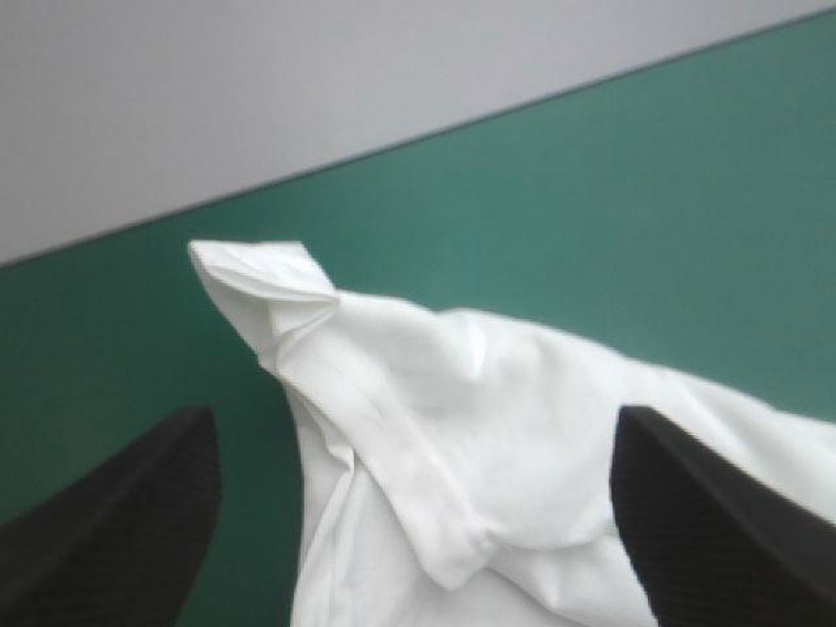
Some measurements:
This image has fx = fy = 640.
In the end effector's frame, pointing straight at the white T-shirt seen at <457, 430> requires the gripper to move down.
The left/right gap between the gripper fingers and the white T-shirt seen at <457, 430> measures 1.6 cm right.
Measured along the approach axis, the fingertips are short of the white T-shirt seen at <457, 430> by 10.2 cm.
